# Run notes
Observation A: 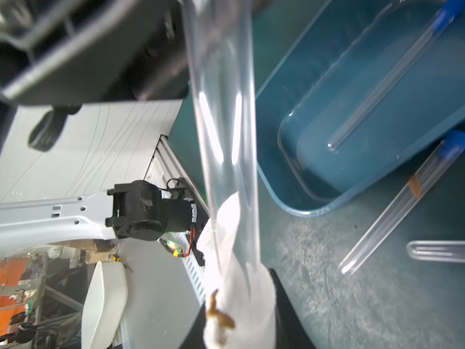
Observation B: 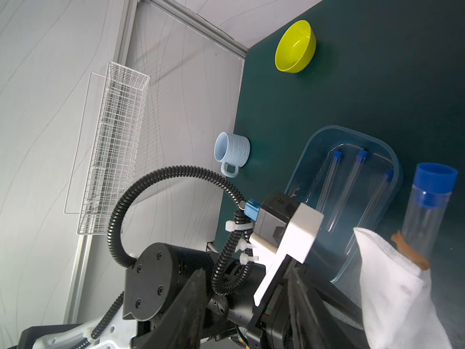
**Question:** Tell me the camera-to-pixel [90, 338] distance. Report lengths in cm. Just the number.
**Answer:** 25.7

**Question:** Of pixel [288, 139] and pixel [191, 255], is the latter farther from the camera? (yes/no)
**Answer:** No

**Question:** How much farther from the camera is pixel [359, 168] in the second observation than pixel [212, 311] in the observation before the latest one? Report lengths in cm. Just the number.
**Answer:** 28.2

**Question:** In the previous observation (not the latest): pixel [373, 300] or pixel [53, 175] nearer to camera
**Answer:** pixel [373, 300]

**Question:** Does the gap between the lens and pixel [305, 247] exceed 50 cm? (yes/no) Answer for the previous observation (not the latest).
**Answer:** No

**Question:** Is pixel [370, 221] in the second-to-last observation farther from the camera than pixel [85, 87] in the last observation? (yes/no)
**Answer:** No

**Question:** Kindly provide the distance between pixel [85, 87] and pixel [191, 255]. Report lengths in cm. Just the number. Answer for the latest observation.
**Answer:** 58.5

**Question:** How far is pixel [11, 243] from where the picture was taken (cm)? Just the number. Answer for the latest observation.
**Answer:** 50.5

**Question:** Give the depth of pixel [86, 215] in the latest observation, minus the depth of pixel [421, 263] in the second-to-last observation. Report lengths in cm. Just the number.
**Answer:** 39.1

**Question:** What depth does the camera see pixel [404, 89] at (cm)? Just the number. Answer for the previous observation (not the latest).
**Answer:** 18.8

